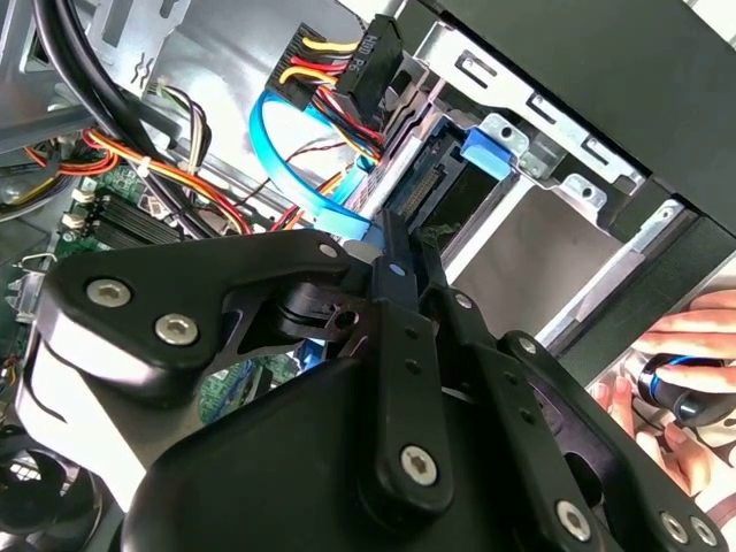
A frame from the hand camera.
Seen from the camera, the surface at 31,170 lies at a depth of 28 centimetres.
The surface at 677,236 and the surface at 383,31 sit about 11 centimetres from each other.
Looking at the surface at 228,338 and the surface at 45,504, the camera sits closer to the surface at 228,338.
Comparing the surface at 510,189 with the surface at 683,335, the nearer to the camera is the surface at 510,189.
